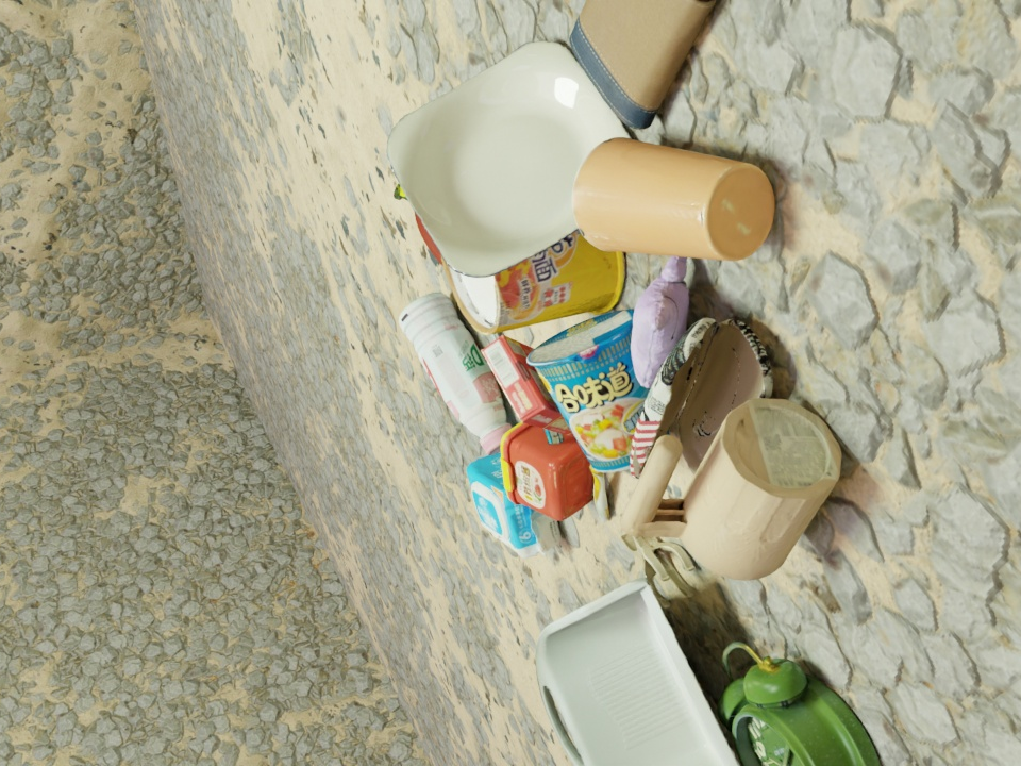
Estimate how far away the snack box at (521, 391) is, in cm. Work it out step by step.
Edge pixels: (500, 335), (553, 432)
Actual size ≈ 9.7 cm
Size in pixels = √((553 - 500)² + (432 - 335)²) = 111 px
Focal length ≈ 980 px
Distance = focal length × actual size / size in pixels = 980 × 9.7 / 111 = 85.6 cm
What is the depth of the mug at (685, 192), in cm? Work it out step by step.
Edge pixels: (572, 192), (775, 209)
Actual size ≈ 13.1 cm
Size in pixels = √((775 - 572)² + (209 - 192)²) = 204 px
Distance = focal length × actual size / size in pixels = 980 × 13.1 / 204 = 62.9 cm
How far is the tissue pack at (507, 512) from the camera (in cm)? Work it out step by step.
Edge pixels: (473, 461), (532, 556)
Actual size ≈ 13.0 cm
Size in pixels = √((532 - 473)² + (556 - 461)²) = 112 px
Distance = focal length × actual size / size in pixels = 980 × 13.0 / 112 = 113.8 cm
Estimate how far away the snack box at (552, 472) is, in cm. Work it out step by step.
Edge pixels: (546, 429), (546, 517)
Actual size ≈ 8.8 cm
Size in pixels = 517 - 429 = 88 px
Distance = focal length × actual size / size in pixels = 980 × 8.8 / 88 = 98.0 cm
